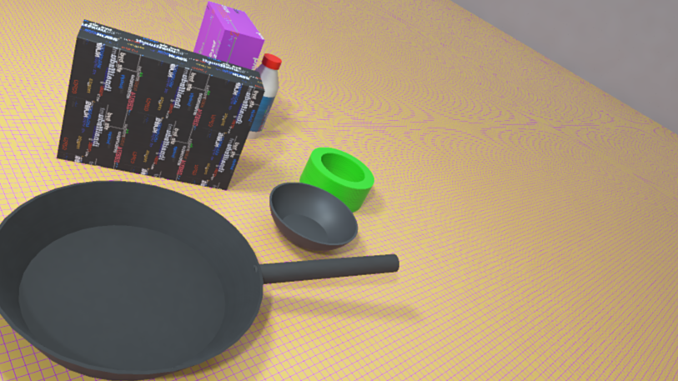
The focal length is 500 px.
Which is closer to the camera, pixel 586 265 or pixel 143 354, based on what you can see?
pixel 143 354

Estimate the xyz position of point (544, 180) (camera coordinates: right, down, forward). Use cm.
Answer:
(54.0, -2.7, 131.1)

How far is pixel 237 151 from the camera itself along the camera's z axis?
2.119 feet

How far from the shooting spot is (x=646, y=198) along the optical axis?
1605mm

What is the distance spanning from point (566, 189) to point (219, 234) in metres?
1.067

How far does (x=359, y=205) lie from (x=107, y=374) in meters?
0.468

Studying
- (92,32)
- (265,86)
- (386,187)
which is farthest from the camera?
(386,187)

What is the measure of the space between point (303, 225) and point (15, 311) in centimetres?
36.0

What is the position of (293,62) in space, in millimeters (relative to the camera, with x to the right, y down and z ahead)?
(-115, -318, 1227)

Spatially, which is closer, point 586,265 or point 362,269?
point 362,269

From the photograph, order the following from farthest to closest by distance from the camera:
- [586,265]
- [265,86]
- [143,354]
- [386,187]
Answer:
1. [586,265]
2. [386,187]
3. [265,86]
4. [143,354]

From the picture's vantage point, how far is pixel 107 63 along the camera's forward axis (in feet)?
1.758

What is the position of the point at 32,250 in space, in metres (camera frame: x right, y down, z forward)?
(-0.287, 0.056, 0.459)

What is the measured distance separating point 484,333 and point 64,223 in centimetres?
52.5

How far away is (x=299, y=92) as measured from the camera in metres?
1.085

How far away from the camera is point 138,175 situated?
627 millimetres

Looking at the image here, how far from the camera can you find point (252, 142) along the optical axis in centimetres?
82.0

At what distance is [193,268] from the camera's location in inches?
21.04

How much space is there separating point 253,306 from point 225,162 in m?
0.238

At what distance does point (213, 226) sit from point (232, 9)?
1.247 ft

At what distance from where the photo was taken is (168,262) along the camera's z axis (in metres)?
0.527

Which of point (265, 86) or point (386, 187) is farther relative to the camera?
point (386, 187)

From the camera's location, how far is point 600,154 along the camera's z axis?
183.6cm
